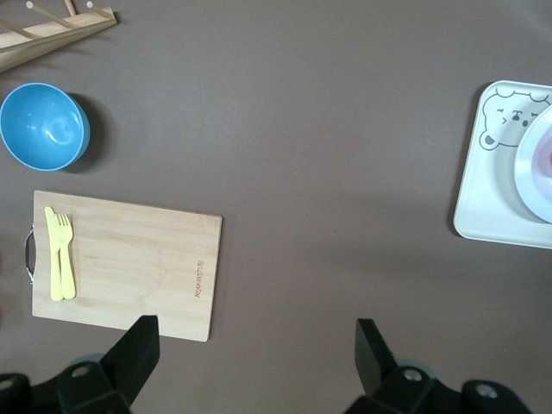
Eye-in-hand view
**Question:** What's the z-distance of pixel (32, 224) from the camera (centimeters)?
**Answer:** Around 59.8 centimeters.

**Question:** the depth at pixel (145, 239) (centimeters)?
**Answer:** Looks like 58.8 centimeters.

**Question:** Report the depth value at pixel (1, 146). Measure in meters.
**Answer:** Approximately 0.578 meters.

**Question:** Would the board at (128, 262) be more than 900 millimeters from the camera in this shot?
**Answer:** no

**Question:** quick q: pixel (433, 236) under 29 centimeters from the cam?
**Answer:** no

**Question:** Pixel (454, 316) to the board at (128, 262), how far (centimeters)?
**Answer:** Just about 60.5 centimeters.

